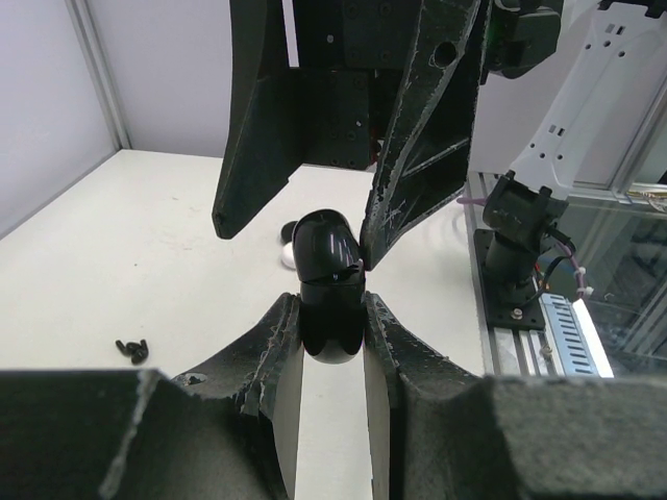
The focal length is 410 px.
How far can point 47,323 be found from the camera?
19.22 inches

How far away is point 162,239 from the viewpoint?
0.621 m

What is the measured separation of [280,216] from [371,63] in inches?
19.77

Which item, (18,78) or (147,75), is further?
(147,75)

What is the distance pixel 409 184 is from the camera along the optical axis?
0.164m

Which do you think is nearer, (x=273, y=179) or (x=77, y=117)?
(x=273, y=179)

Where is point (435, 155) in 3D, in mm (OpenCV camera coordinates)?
(41, -40, 167)

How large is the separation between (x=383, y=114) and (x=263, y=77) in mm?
62

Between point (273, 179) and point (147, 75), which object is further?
point (147, 75)

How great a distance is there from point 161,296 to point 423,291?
34.4 cm

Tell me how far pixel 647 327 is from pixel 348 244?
68.3cm

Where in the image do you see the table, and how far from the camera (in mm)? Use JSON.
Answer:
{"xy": [156, 240], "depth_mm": 619}

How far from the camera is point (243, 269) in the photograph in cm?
57.2

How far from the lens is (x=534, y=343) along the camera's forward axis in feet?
1.584

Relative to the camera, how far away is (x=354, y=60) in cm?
18.4

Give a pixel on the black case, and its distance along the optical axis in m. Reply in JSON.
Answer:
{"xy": [324, 250], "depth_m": 0.123}

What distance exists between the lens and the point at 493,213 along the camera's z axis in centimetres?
50.0

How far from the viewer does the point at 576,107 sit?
0.426 meters

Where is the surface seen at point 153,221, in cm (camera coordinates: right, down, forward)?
(-29.1, -5.3, 65.8)
